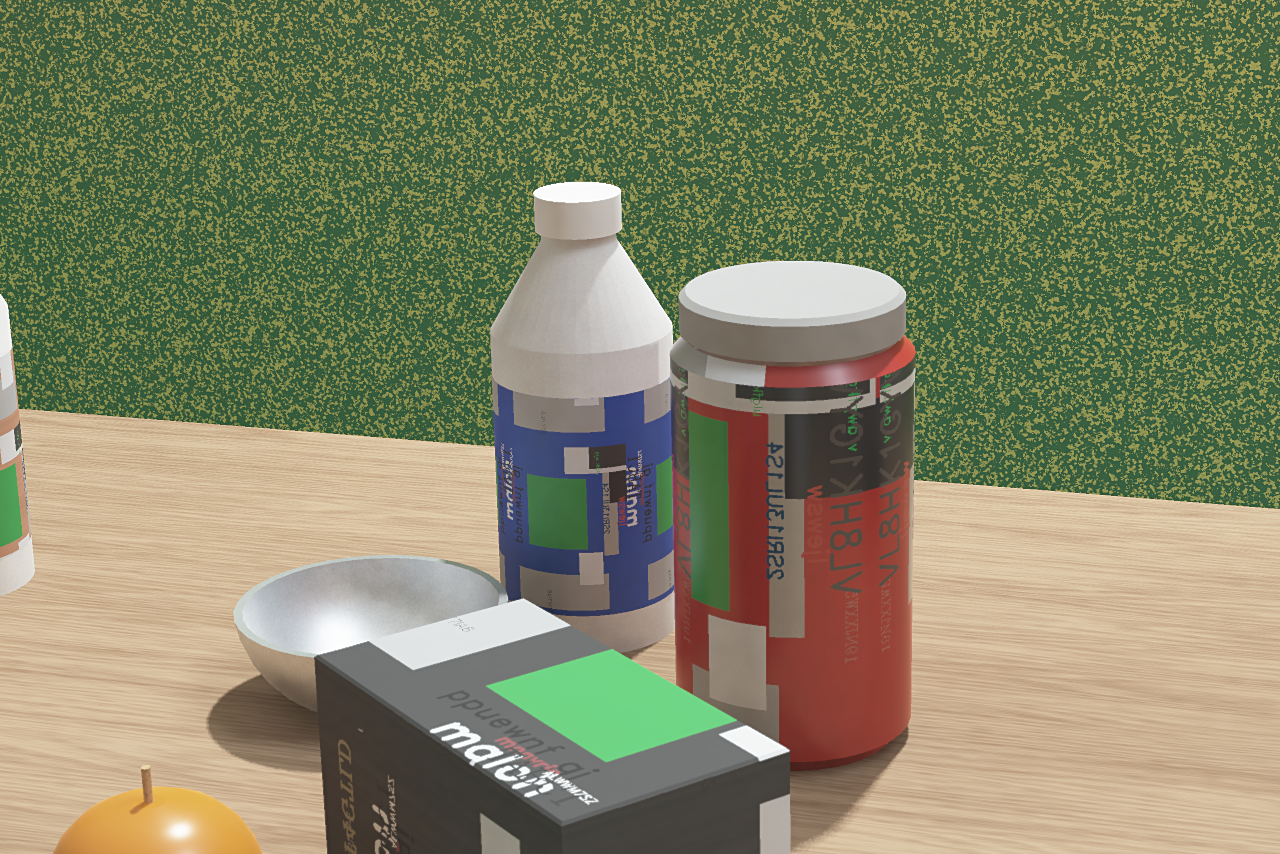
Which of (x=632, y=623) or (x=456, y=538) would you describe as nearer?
(x=632, y=623)

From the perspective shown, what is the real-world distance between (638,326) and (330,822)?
0.23 meters

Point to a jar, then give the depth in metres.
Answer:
[795, 504], 0.796 metres

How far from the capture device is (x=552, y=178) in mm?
1339

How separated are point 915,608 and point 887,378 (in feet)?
0.59

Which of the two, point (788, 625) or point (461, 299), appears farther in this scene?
point (461, 299)

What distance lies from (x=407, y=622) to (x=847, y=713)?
177 mm

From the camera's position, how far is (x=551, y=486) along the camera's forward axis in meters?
0.90

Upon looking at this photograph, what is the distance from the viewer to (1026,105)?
1256 mm

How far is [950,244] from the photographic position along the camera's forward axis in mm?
1288

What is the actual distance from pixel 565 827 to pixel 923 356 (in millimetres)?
714

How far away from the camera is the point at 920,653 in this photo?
91.6cm

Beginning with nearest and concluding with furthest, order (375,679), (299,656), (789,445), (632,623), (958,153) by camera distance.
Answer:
1. (375,679)
2. (789,445)
3. (299,656)
4. (632,623)
5. (958,153)

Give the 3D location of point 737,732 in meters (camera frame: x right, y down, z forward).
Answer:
(0.025, 0.078, 0.672)

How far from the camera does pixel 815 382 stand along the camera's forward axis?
2.575 feet

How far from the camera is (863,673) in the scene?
820 mm

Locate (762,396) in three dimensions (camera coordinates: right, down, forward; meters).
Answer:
(0.037, -0.009, 0.787)

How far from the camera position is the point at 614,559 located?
2.987 ft
